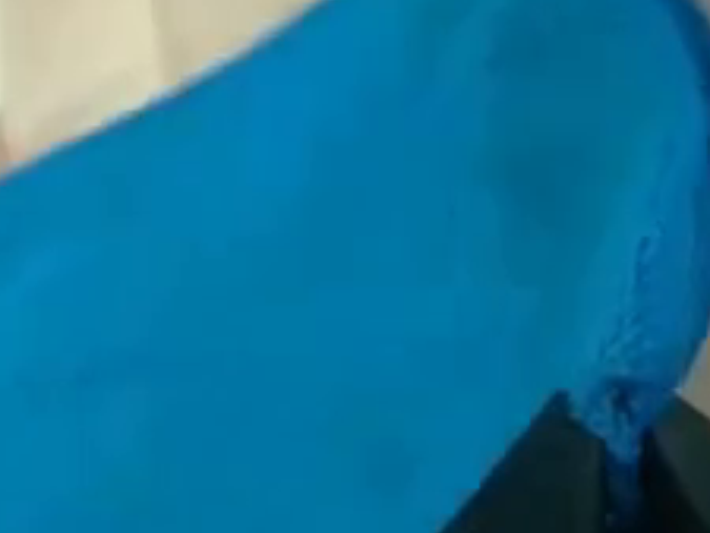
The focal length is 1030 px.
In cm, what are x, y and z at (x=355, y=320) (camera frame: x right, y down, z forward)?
(0.1, 0.9, 17.0)

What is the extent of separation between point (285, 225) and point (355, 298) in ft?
0.073

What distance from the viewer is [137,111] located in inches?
8.71

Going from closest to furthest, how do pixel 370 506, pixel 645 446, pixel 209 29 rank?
pixel 645 446, pixel 370 506, pixel 209 29

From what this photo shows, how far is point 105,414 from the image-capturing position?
0.615 ft

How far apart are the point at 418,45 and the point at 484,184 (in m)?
0.034

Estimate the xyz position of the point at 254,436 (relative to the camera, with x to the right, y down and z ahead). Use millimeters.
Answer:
(-16, 28, 170)

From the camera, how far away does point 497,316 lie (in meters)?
0.157

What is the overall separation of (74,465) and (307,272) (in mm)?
52

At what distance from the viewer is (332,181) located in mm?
185

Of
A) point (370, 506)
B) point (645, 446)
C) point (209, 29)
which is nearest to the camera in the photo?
point (645, 446)

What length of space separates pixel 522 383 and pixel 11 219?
12.3 cm

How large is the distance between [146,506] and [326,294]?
45 mm

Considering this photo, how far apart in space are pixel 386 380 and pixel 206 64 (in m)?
0.096

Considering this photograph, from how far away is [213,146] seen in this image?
203 millimetres

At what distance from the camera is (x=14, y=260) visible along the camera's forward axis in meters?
0.216

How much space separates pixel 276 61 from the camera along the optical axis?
205 mm

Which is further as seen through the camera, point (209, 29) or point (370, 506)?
point (209, 29)

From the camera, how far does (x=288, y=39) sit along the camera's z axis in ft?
0.679

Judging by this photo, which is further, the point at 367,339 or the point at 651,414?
the point at 367,339

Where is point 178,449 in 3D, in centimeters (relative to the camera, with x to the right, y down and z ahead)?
(-2.8, 3.0, 17.7)

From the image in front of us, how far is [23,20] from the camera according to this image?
27.2 cm
